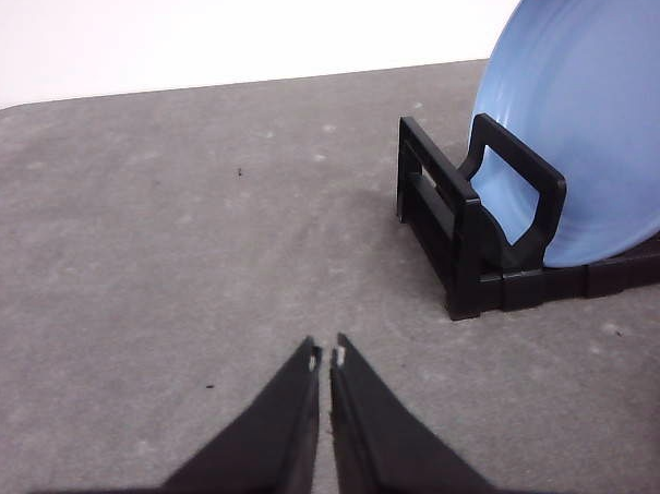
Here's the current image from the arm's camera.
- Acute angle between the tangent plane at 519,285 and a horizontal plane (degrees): 78
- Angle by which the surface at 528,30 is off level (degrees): 85
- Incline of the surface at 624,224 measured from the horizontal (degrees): 56
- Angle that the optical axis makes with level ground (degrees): 36
